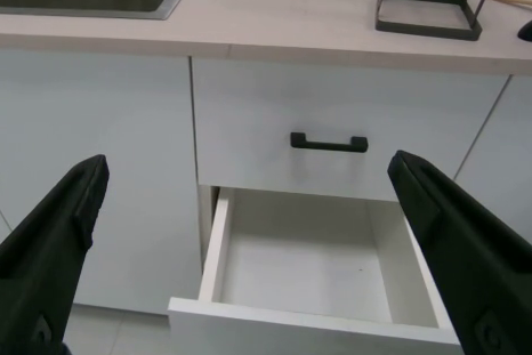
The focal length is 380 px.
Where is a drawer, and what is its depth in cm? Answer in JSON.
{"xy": [417, 111], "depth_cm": 47.4}
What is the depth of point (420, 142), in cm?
50.2
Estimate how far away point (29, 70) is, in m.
0.497
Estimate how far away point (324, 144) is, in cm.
49.7
